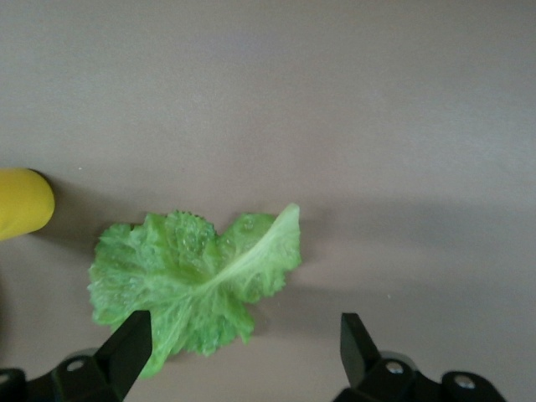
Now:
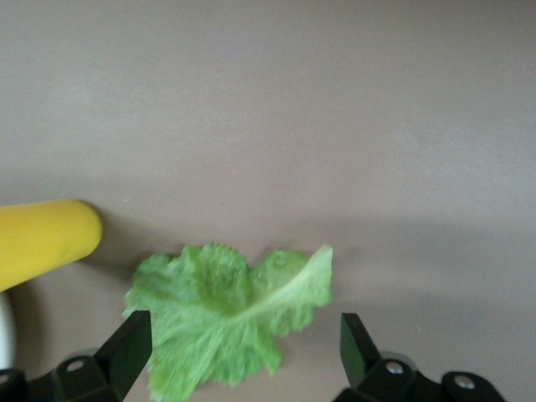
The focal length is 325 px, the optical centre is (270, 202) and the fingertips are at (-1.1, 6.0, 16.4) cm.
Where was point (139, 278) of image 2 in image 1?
[102, 250]
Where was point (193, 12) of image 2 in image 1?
out of view
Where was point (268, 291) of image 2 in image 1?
[236, 256]
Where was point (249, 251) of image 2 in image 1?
[217, 218]
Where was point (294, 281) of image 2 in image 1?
[261, 243]
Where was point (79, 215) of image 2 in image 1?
[25, 186]
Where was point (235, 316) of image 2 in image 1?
[203, 283]
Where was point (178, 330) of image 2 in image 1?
[146, 301]
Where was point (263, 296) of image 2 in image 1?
[231, 262]
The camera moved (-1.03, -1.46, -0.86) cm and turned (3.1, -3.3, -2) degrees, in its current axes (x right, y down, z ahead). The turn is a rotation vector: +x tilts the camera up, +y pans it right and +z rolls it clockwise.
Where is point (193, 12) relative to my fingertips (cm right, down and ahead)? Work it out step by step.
Same point in image 1: out of view, so can't triangulate
Estimated depth ~ 23.3 cm
Right of the camera = (x - centre x) * depth / focal length = (193 - 270) * 23.3 / 325 = -5.5 cm
Down from the camera = (y - centre y) * depth / focal length = (12 - 202) * 23.3 / 325 = -13.6 cm
From the fingertips = (right, down, depth) - fingertips = (-5.5, -13.6, 23.3) - (-1.1, 6.0, 16.4) = (-4.4, -19.6, 6.9) cm
Between the fingers? no
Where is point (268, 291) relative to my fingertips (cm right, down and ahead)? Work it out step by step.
Same point in image 1: (236, 256)
Lens distortion: small
Without the rotation = (236, 256) rotated by (-3.1, 3.3, 2) degrees = (252, 273)
Parallax in y = 273 - 291 = -18 px
Pixels from centre = 273 - 202 = 71 px
Depth = (focal length * move down - pixels from centre * move ahead) / parallax = (325 * (-1.46) - 71 * (-0.86)) / (-18) = (-474.5 - (-61.06)) / (-18) = -413.44 / (-18) = 23.0 cm
Right of the camera = (x - centre x) * depth / focal length = (268 - 270) * 23.0 / 325 = -0.1 cm
Down from the camera = (y - centre y) * depth / focal length = (291 - 202) * 23.0 / 325 = 6.3 cm
From the fingertips = (right, down, depth) - fingertips = (-0.1, 6.3, 23.0) - (-1.1, 6.0, 16.4) = (1.0, 0.3, 6.6) cm
Between the fingers? no
